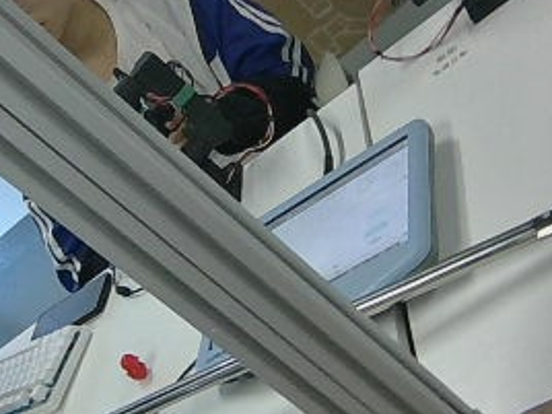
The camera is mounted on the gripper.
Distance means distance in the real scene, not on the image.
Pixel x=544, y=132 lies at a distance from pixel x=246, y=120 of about 50.3 cm.
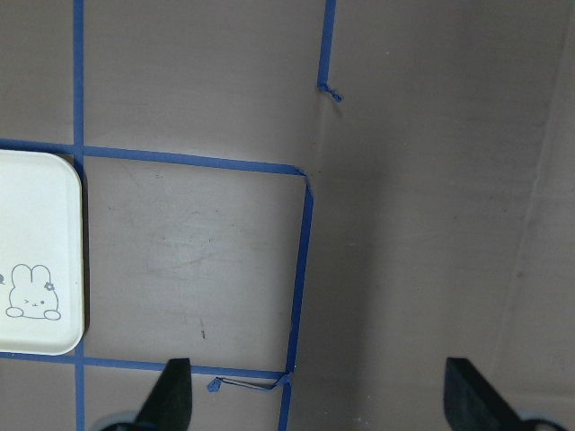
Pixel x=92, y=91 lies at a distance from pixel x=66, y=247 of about 16.6 cm.
